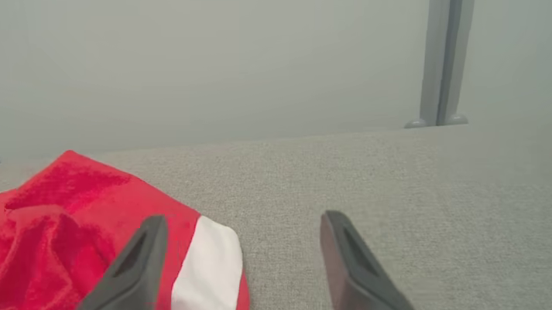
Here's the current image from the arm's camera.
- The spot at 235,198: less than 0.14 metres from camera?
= no
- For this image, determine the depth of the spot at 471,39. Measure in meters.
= 0.643
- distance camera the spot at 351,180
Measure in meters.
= 0.342
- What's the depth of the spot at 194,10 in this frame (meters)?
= 0.627
